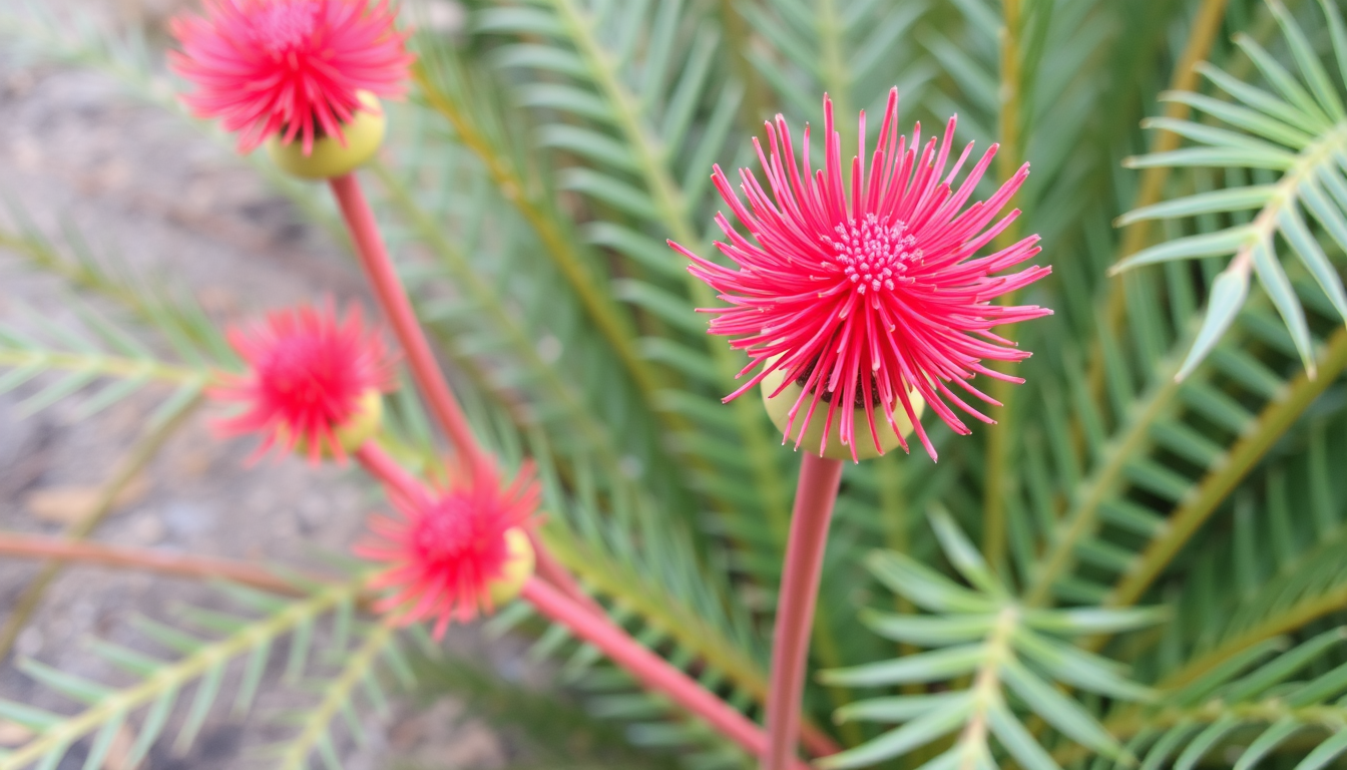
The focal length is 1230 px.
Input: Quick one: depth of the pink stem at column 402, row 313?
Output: The depth of the pink stem at column 402, row 313 is 220 mm.
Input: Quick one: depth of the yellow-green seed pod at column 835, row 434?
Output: The depth of the yellow-green seed pod at column 835, row 434 is 158 mm.
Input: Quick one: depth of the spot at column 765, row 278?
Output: The depth of the spot at column 765, row 278 is 150 mm.
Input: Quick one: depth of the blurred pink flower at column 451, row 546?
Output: The depth of the blurred pink flower at column 451, row 546 is 213 mm.
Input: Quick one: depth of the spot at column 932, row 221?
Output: The depth of the spot at column 932, row 221 is 153 mm.
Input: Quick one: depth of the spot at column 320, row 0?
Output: The depth of the spot at column 320, row 0 is 199 mm.
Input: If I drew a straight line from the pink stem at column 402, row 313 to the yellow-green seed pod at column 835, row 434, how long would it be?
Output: The Euclidean distance from the pink stem at column 402, row 313 to the yellow-green seed pod at column 835, row 434 measures 95 mm.
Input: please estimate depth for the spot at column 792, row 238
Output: In camera coordinates, the spot at column 792, row 238 has a depth of 151 mm.
